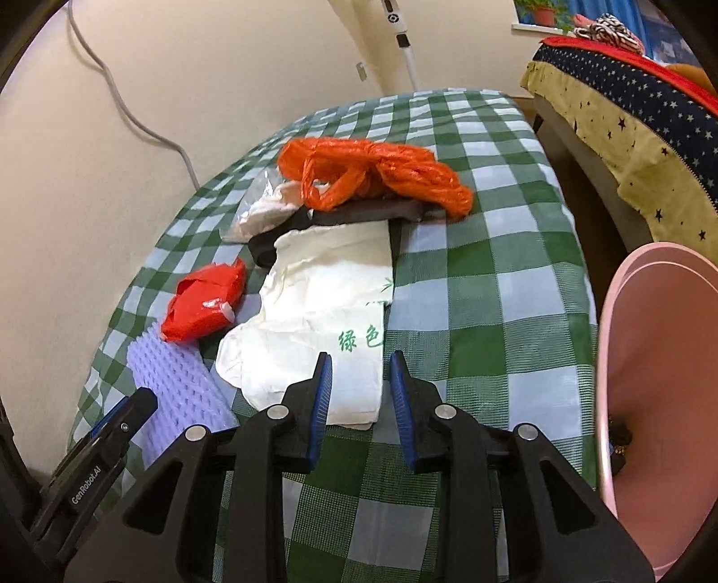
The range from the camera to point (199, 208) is 330 millimetres.
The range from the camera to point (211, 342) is 178 millimetres.
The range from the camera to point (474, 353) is 117 millimetres.
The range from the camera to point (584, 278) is 113 millimetres.
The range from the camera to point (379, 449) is 106 millimetres.
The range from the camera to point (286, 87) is 535 millimetres.
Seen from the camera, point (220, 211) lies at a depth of 306 millimetres.
